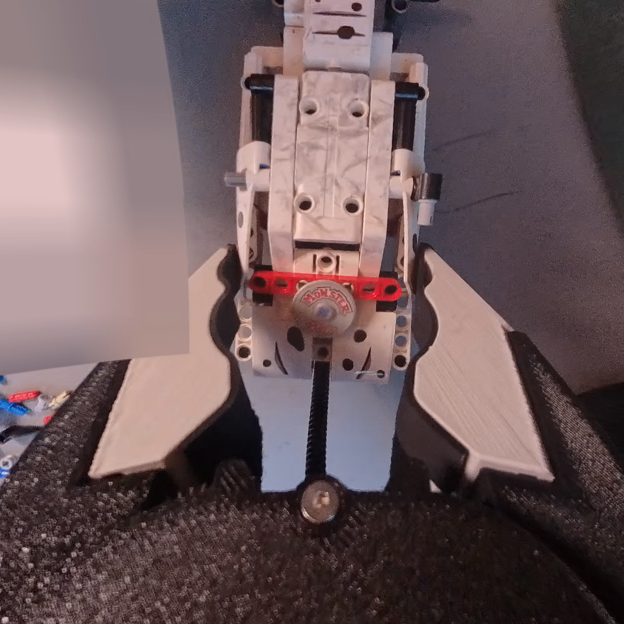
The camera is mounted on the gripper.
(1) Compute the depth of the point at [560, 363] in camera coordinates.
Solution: 20.6 centimeters.
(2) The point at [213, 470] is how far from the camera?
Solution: 7.3 centimeters.
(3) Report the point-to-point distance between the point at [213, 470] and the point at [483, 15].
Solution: 25.1 centimeters.
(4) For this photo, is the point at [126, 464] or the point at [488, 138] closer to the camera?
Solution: The point at [126, 464].
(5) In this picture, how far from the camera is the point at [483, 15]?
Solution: 17.2 centimeters.
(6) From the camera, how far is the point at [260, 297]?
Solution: 13.0 centimeters.
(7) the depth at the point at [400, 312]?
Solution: 13.2 centimeters.
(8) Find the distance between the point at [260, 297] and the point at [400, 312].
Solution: 5.5 centimeters.
